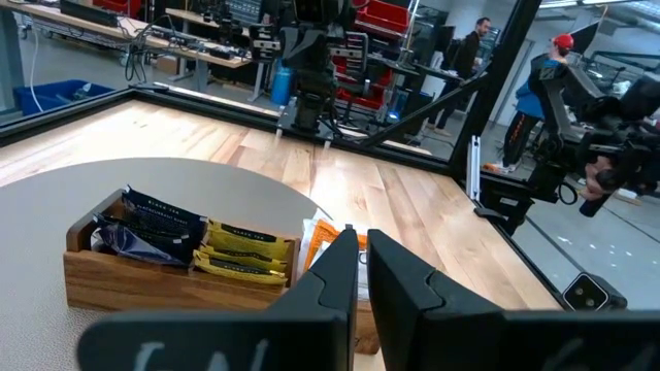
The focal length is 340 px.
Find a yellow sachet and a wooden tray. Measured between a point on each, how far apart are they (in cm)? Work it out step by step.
Yellow sachet: pixel (251, 259), depth: about 25.5 cm
Wooden tray: pixel (113, 282), depth: about 24.0 cm
Gap in the image plane: about 9.8 cm
Depth gap = 25.5 - 24.0 = 1.5 cm
Straight-line distance = sqrt(gap in the image plane^2 + depth gap^2) = sqrt(9.8^2 + 1.5^2) = 9.9 cm
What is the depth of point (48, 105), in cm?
227.3
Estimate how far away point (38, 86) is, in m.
2.395
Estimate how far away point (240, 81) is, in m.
4.373
